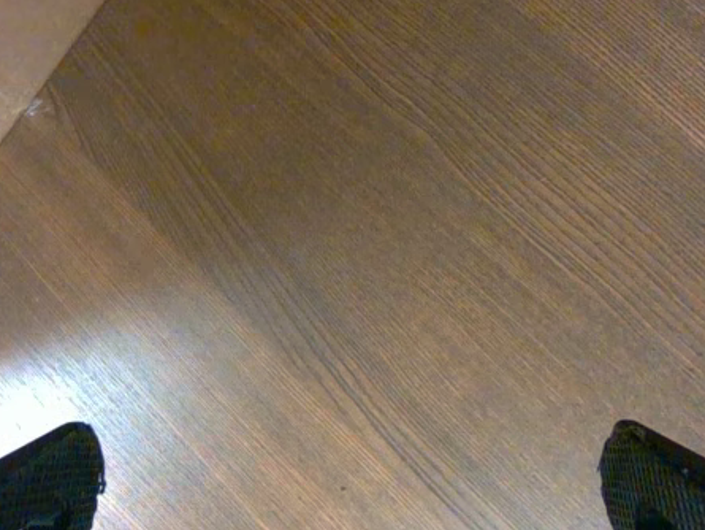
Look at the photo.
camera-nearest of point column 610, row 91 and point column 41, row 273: Point column 610, row 91.
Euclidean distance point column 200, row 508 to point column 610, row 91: 15.8 inches.
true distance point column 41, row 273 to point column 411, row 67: 12.8 inches.
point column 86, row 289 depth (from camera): 15.7 inches.
